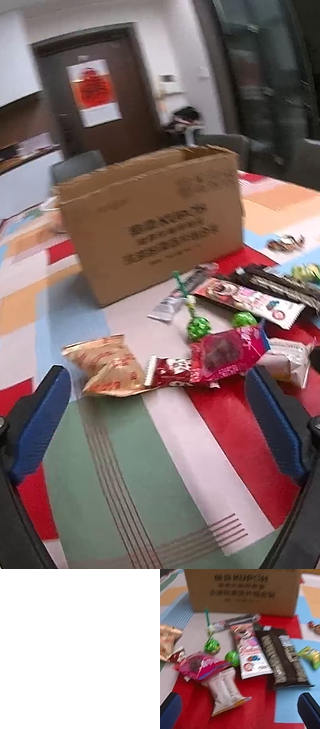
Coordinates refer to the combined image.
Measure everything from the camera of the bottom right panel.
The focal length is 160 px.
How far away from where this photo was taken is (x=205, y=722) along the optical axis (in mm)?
175

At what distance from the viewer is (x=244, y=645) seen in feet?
0.76

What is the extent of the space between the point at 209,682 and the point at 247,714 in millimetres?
62

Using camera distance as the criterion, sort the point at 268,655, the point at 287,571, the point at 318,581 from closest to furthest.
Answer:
the point at 268,655 < the point at 287,571 < the point at 318,581

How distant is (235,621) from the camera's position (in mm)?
293

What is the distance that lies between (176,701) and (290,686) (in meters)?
0.14

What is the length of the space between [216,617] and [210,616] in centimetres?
1.4

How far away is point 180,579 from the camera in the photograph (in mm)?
544

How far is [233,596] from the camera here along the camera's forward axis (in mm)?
300

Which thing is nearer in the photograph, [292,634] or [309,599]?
[292,634]

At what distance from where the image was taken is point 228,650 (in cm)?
26.0

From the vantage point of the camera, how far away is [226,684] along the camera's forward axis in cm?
18.4

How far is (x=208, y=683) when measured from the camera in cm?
19.3

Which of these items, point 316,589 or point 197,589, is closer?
point 197,589

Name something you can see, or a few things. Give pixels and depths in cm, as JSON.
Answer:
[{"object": "white packet", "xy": [226, 692], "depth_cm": 17.5}, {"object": "white-and-pink bar", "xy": [250, 649], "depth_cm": 22.7}, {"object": "dark striped bar", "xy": [284, 660], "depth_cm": 20.9}, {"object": "open cardboard box", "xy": [242, 576], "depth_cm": 26.3}]

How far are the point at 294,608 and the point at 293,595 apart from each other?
3.1cm

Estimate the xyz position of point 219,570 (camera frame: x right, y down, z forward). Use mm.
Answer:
(-37, -145, 262)

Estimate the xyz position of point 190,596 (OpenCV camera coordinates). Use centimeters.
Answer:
(-10.8, -11.6, 31.6)
